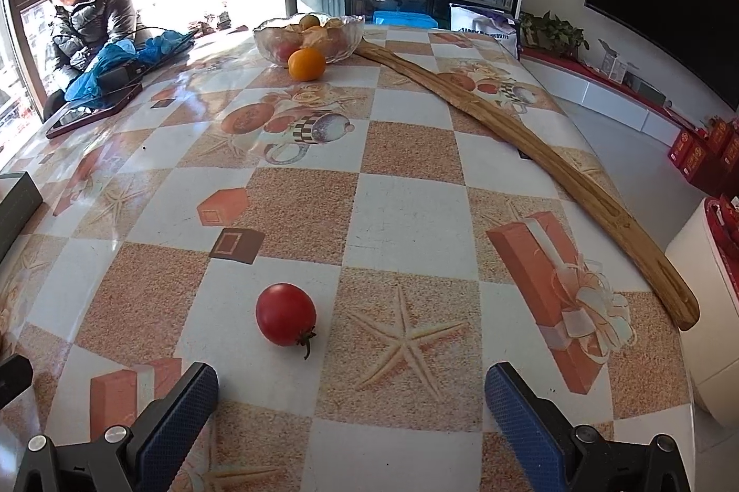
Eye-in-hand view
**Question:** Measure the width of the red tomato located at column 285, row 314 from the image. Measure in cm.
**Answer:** 2.3

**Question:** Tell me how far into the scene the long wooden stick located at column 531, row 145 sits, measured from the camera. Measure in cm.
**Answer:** 18.3

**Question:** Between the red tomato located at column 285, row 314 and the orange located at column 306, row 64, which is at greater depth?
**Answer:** orange

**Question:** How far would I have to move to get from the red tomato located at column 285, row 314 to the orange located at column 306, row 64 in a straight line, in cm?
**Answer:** 24.6

